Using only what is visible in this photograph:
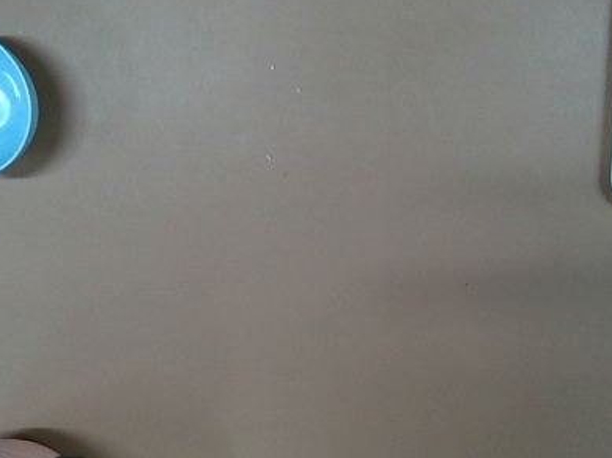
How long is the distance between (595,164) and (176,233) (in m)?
0.42

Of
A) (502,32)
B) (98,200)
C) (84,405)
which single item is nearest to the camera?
(502,32)

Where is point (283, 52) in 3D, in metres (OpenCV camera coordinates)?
(-0.021, -0.167, 0.591)

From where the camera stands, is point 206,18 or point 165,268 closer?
point 206,18

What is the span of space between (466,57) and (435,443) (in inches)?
15.86

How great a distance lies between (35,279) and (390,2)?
17.86 inches

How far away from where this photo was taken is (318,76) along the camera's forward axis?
59.4 cm

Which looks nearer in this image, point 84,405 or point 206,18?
point 206,18

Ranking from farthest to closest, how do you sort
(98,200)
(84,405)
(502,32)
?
(84,405)
(98,200)
(502,32)

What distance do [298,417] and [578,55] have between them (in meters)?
0.46

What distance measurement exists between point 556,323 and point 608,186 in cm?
14.7

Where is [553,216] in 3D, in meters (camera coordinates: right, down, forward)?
(0.247, -0.012, 0.609)

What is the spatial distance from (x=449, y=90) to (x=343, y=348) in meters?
0.28

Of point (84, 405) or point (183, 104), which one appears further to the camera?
point (84, 405)

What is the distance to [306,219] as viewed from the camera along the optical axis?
2.027 feet

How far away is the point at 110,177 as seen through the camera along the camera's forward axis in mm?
617

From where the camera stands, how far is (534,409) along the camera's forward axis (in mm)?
645

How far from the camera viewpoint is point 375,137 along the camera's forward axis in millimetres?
602

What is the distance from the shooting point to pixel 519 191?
60.6 cm

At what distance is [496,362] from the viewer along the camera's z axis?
2.091 ft

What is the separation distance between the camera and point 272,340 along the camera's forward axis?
2.104 feet

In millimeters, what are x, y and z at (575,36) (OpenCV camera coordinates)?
(252, -180, 579)

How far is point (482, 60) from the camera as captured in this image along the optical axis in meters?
0.59
